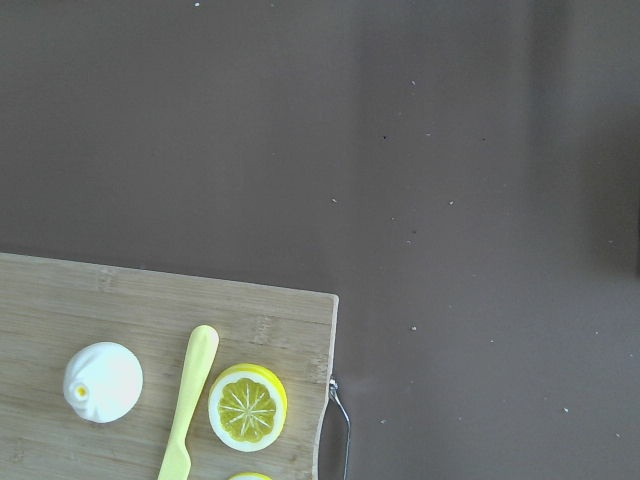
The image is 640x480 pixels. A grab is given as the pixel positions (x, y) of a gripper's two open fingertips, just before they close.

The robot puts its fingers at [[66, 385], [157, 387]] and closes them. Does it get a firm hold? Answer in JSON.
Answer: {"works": true}

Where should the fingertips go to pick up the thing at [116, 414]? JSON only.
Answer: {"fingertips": [[89, 331], [131, 426]]}

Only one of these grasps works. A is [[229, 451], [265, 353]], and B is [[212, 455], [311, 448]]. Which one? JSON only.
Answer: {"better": "A", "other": "slips"}

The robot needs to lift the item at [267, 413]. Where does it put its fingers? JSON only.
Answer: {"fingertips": [[211, 364], [289, 444]]}

